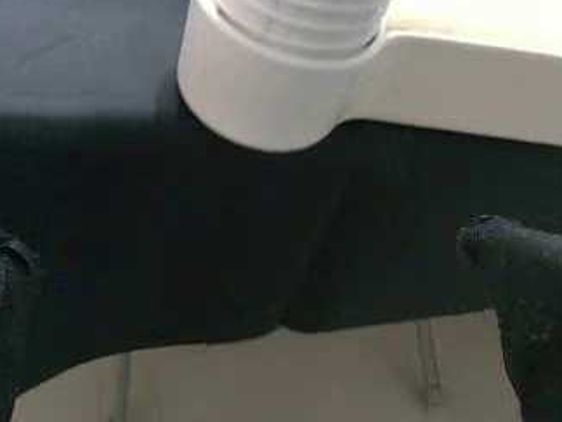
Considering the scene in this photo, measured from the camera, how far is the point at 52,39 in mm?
215

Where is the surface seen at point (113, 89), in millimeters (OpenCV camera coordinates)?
(-51, -37, 208)

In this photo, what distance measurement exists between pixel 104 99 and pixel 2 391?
0.135 m

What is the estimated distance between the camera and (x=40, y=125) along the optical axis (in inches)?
7.82

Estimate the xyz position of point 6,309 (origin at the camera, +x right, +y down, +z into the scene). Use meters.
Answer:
(-0.034, 0.012, 0.083)

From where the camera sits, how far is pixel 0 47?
8.20 inches

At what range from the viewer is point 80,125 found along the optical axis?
0.202 metres

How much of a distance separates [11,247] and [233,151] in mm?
133

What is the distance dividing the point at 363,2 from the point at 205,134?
0.061m

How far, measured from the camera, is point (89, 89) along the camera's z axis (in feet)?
0.674

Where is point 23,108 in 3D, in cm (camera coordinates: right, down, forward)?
(-7.6, -3.0, 19.7)

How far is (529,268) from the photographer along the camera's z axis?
0.093m

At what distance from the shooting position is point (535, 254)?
0.093m

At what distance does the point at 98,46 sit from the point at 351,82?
0.267 ft

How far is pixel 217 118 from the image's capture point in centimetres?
21.2

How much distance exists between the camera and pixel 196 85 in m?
0.209
